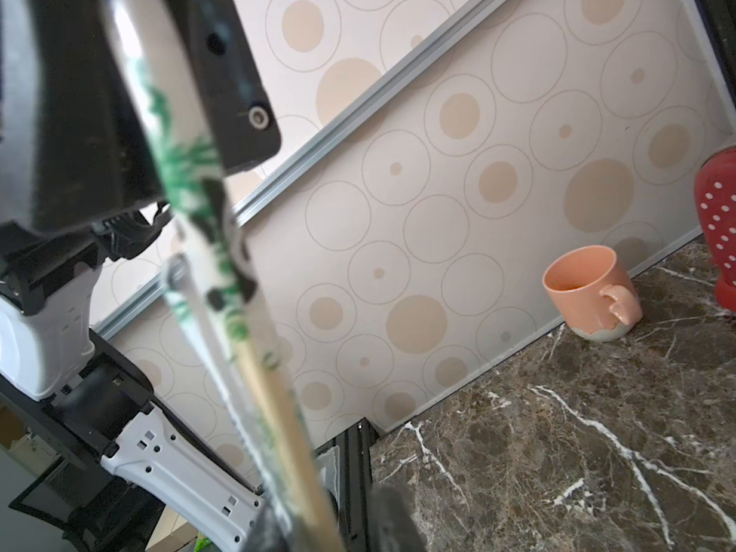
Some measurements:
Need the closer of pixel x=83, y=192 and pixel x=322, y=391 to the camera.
Pixel x=83, y=192.
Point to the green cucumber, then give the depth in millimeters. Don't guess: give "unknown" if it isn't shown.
unknown
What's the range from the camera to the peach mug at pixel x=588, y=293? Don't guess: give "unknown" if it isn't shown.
About 522mm.
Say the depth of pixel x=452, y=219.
About 650mm.
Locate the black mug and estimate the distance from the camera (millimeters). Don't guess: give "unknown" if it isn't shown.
unknown
